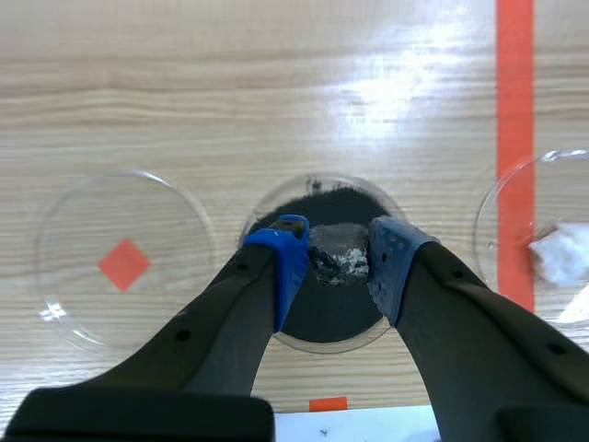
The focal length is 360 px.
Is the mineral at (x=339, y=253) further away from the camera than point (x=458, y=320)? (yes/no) yes
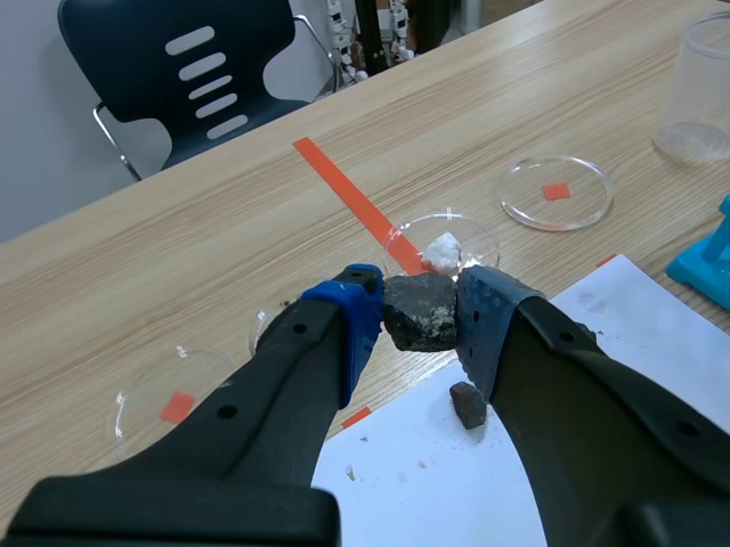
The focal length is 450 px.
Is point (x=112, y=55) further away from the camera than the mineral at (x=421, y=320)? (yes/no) yes
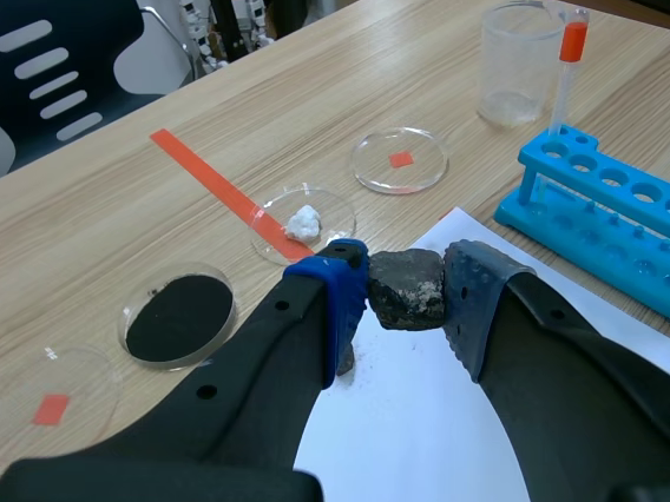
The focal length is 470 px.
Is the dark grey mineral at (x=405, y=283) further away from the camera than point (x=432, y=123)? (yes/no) no
